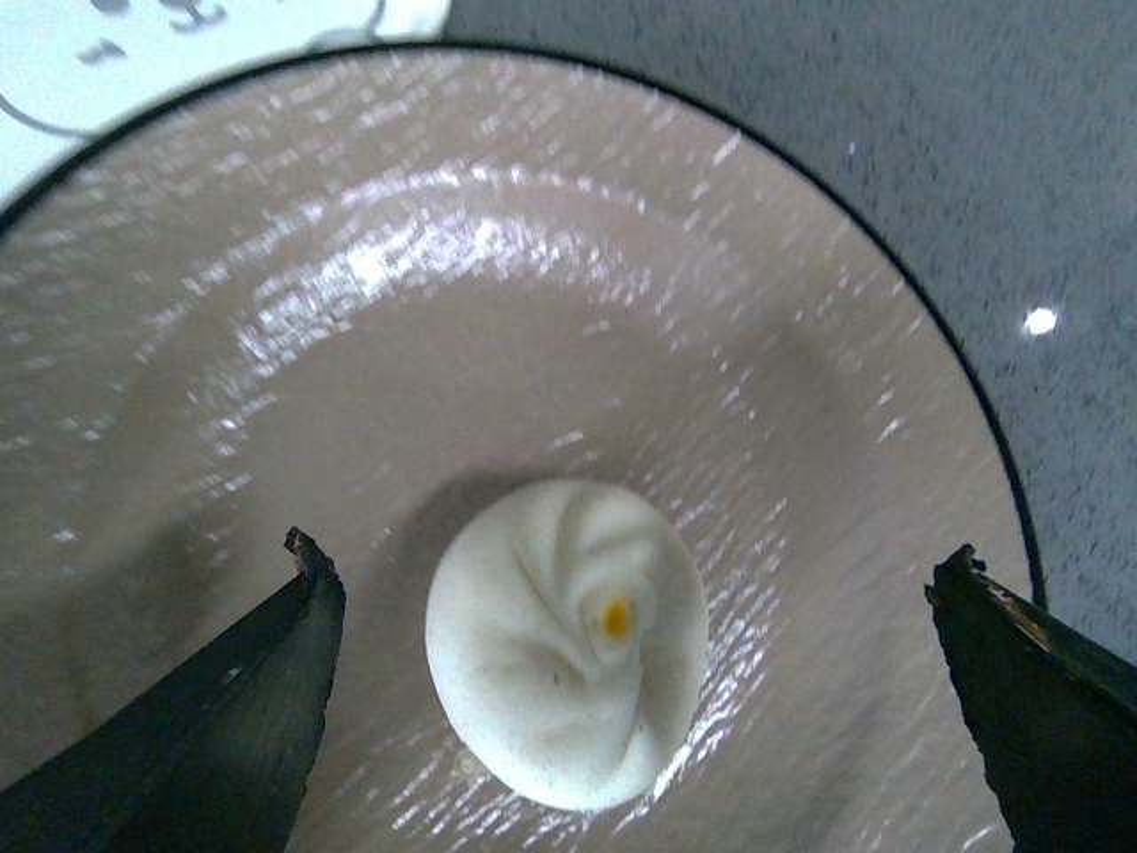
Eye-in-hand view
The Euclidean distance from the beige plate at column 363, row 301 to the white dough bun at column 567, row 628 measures 0.081 metres.
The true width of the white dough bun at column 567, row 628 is 0.050 metres.
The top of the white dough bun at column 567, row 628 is 0.050 metres above the countertop.
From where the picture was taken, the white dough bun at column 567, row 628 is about 0.119 metres away.
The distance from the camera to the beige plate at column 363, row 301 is 0.151 metres.
